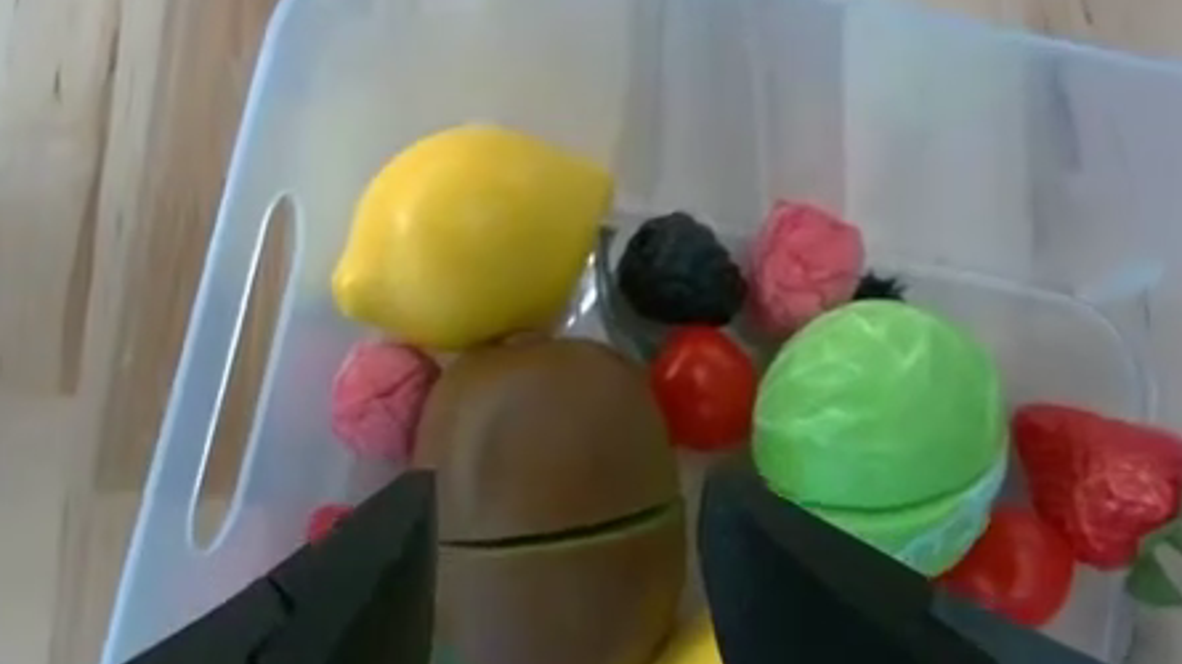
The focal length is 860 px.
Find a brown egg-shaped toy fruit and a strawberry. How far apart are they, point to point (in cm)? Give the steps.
Brown egg-shaped toy fruit: at (545, 450), depth ≈ 14.5 cm
Strawberry: at (1124, 479), depth ≈ 16.2 cm
Offset across the image ≈ 11.1 cm
Depth offset = 16.2 - 14.5 = 1.7 cm
Total distance = sqrt(offset across the image^2 + depth offset^2) = sqrt(11.1^2 + 1.7^2) = 11.2 cm
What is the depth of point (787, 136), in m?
0.20
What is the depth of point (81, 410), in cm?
19.1
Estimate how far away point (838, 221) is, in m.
0.18
